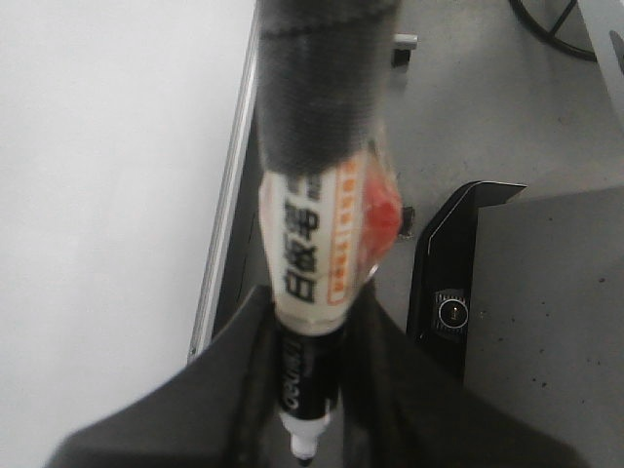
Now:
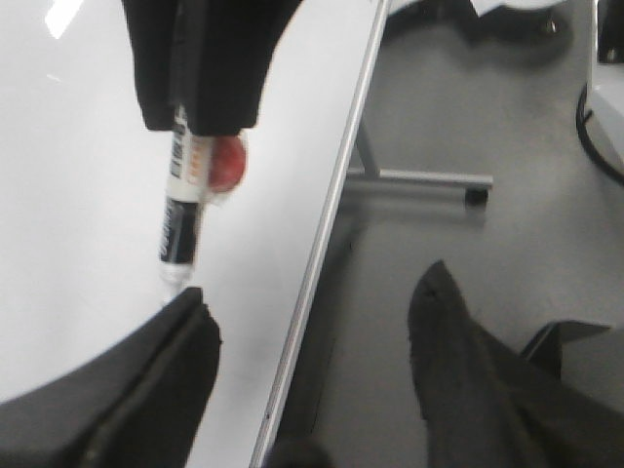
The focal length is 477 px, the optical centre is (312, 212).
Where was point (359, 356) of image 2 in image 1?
hidden
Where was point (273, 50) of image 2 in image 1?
moved
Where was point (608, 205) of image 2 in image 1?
[527, 61]
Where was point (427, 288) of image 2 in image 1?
on the gripper
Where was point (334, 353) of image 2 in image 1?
[257, 228]
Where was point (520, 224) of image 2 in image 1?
[441, 85]
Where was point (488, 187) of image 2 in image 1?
[412, 46]
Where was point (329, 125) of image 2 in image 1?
out of view
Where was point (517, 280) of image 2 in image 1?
[436, 143]
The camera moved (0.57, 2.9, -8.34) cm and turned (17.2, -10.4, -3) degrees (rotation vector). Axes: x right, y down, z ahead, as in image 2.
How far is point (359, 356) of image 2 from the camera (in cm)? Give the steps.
Match in image 1: hidden, so can't triangulate
Depth: about 114.8 cm
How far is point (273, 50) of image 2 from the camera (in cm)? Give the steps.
Match in image 1: it moved, so can't triangulate
Depth: about 16.6 cm
